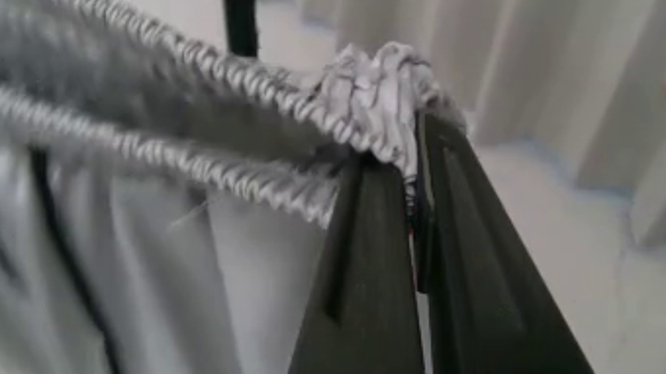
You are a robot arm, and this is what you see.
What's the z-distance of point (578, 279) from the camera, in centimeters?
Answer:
about 124.3 cm
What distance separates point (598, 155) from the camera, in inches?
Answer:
about 50.4 in
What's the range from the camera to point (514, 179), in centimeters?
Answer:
about 139.9 cm
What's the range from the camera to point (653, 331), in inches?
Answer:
about 46.3 in
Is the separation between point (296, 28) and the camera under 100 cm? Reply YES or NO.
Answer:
NO
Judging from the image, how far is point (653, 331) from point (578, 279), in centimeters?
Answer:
about 16.1 cm
